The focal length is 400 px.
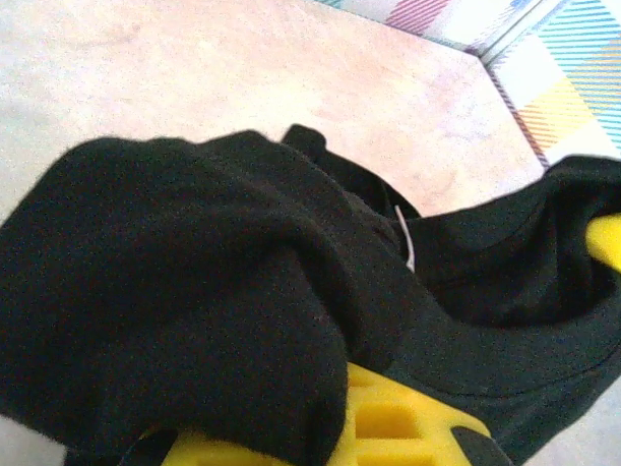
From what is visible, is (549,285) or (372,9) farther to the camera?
(372,9)

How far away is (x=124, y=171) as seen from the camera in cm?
7.4

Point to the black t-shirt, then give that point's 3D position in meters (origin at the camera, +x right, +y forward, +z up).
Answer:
[194,295], at (-0.019, 0.066, -0.010)

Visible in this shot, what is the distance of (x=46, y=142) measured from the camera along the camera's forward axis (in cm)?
23.3

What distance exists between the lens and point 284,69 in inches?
15.11

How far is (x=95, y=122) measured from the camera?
0.255 meters

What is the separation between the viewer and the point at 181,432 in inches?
2.43

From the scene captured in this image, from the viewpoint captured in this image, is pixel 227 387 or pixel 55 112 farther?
pixel 55 112

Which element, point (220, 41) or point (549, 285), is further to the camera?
point (220, 41)

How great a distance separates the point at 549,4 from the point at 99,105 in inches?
27.19

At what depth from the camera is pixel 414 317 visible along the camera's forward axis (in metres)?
0.113

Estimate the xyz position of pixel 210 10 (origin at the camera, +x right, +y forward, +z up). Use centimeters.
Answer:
(-9.2, 36.8, 20.6)

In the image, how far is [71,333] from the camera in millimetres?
61

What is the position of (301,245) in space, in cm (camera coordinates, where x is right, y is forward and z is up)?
(-0.2, 7.3, -0.2)

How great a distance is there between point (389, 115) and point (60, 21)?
313mm

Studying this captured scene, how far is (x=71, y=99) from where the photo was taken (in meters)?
0.254

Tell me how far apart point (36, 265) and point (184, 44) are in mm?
319

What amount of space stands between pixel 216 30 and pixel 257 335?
14.41 inches
